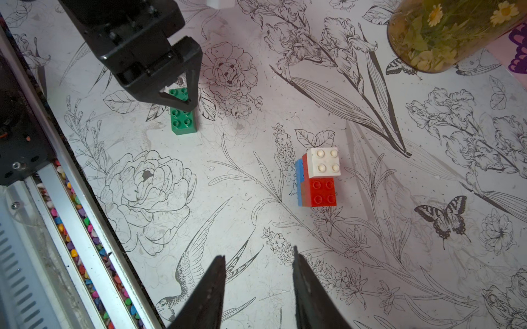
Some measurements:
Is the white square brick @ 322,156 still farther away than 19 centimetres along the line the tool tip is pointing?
no

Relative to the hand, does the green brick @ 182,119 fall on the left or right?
left

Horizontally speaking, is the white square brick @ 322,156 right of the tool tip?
yes

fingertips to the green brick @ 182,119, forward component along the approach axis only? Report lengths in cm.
approximately 21 centimetres

